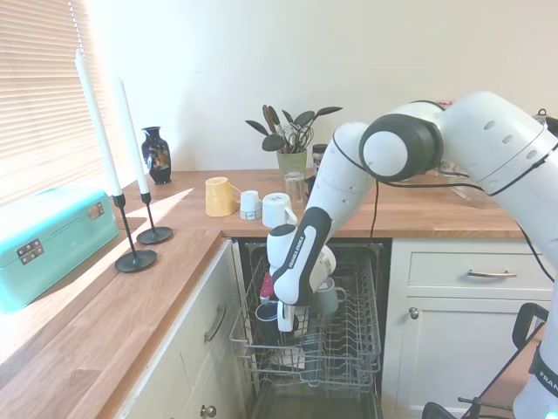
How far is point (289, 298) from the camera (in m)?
0.762
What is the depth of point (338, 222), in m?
0.685
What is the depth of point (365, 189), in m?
0.677
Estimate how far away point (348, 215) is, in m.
0.693
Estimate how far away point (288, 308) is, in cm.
86.7
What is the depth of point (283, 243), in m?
0.837
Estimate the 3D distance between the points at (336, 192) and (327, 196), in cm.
2.0
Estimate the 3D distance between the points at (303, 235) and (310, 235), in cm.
1.6
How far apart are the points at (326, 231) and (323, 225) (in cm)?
1.4
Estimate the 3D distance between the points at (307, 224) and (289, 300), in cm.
18.9
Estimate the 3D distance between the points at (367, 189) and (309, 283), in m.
0.232
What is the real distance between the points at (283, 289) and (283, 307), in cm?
12.1
